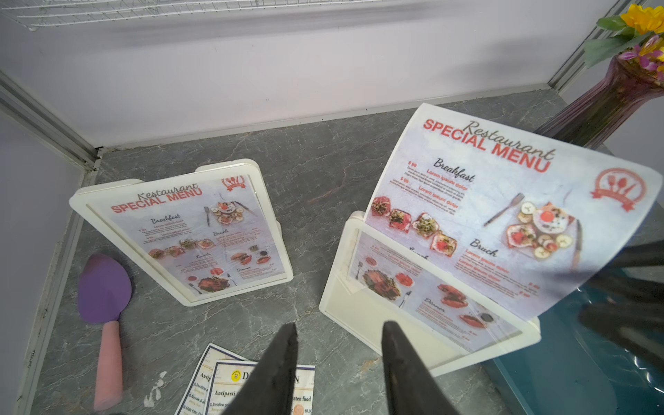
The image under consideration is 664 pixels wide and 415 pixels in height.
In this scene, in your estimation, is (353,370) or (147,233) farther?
(353,370)

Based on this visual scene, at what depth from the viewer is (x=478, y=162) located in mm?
153

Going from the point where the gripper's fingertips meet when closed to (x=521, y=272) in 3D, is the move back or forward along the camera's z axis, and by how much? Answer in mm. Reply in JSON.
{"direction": "forward", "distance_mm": 59}

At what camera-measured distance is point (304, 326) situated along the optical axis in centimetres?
35.5

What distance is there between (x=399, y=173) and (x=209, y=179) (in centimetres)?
17.8

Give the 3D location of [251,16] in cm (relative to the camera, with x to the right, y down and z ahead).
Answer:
(-14.0, -29.5, 39.0)

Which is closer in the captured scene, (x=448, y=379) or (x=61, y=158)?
(x=448, y=379)

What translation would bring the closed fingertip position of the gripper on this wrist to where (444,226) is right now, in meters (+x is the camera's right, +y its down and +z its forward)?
(0.080, -0.035, 0.075)

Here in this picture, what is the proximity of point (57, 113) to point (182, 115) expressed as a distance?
0.208 meters

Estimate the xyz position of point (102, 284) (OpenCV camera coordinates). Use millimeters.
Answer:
(-363, 117, 364)

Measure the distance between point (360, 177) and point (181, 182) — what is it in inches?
12.93

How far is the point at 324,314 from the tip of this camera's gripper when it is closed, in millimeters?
288

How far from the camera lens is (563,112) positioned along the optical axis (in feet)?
1.404

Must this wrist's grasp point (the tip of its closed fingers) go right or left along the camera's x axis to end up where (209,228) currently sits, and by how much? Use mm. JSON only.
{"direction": "left", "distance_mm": 143}

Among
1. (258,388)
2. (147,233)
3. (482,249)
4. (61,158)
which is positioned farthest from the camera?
(61,158)

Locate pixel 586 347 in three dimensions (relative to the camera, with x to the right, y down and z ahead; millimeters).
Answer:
(380, 202, 351)

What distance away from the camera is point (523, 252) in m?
0.150

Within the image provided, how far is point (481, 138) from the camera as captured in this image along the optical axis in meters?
0.151

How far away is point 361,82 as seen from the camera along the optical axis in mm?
527

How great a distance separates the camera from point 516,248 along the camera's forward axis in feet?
0.497

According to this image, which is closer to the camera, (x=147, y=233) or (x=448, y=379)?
(x=147, y=233)

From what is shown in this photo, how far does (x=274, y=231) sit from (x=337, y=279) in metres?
0.097

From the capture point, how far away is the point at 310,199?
0.454 metres

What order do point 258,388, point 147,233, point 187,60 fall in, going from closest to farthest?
point 258,388 → point 147,233 → point 187,60

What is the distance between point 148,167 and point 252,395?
0.564 metres

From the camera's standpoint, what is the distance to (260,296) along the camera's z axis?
0.372 metres

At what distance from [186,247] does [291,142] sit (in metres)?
0.308
